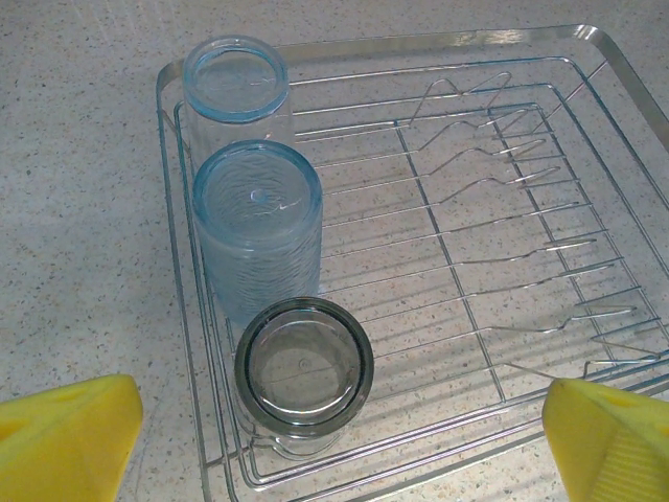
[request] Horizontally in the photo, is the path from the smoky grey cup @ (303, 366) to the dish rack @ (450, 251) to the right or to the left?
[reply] right
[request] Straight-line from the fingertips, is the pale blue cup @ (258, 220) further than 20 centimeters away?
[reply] No.
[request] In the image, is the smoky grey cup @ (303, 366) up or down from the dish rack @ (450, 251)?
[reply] down
